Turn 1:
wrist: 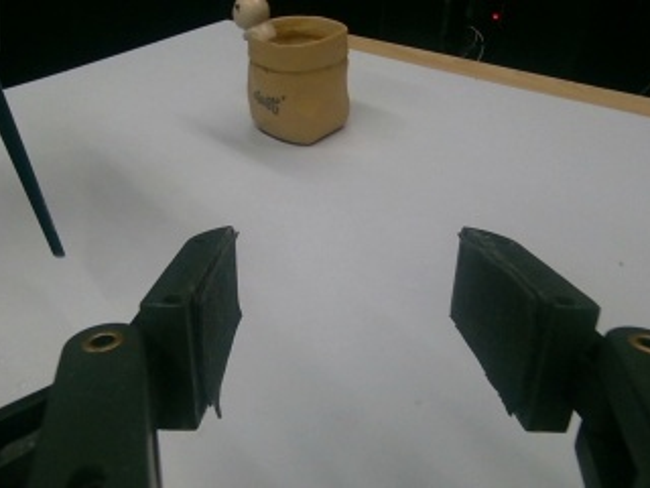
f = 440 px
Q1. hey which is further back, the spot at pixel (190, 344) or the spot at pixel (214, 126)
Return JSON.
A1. {"answer": "spot at pixel (214, 126)"}

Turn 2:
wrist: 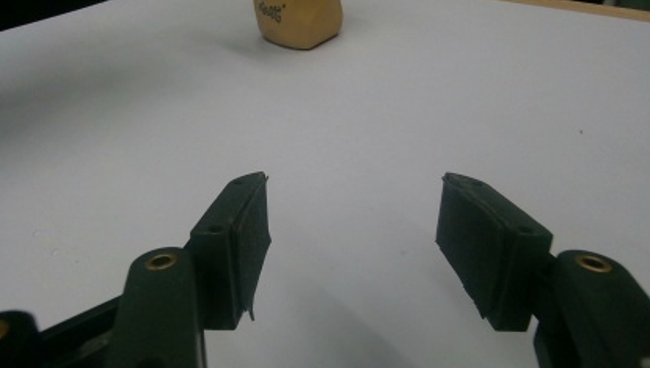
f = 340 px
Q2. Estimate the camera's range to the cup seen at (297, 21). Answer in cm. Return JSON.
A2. {"answer_cm": 29.1}

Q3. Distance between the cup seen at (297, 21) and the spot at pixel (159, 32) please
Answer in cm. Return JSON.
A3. {"answer_cm": 18.2}

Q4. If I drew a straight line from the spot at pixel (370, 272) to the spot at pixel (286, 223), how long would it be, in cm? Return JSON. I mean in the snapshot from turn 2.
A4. {"answer_cm": 5.0}

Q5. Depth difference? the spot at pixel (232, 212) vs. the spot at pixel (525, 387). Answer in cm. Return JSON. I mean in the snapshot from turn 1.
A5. {"answer_cm": 20.9}

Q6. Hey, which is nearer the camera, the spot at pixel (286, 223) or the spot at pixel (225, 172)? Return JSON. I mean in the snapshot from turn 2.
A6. {"answer": "spot at pixel (286, 223)"}

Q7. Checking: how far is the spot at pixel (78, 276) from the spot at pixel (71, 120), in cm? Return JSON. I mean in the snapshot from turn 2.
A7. {"answer_cm": 15.6}

